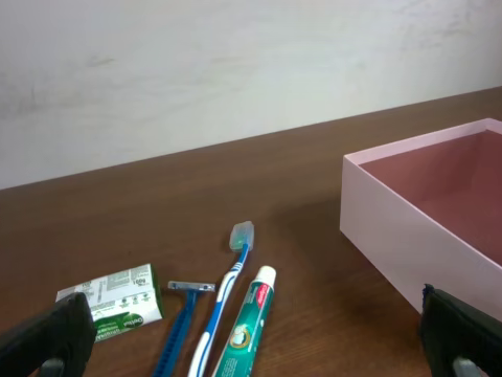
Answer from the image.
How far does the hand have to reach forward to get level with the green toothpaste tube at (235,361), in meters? 0.094
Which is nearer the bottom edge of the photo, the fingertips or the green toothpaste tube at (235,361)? the green toothpaste tube at (235,361)
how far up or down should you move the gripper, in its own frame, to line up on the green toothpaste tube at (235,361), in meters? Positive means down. 0.147
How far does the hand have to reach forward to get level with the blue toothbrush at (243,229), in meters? 0.250
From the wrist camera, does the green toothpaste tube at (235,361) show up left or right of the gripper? left
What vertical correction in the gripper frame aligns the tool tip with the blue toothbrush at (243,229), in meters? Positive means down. 0.135
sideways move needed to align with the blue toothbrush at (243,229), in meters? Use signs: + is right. -0.017
